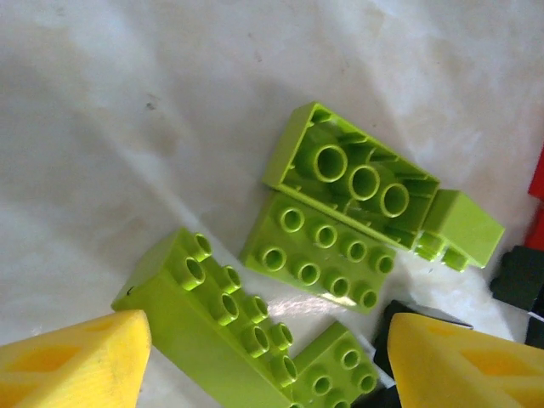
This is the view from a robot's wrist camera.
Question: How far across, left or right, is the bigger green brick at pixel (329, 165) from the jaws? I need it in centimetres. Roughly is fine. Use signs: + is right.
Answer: +2

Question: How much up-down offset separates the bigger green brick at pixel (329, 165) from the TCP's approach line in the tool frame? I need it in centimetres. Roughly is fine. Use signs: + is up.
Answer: +3

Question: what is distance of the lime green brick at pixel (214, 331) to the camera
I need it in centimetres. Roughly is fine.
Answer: 10

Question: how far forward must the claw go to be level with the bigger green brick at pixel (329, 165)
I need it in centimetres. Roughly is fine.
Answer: 5

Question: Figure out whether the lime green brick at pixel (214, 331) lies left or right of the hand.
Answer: left

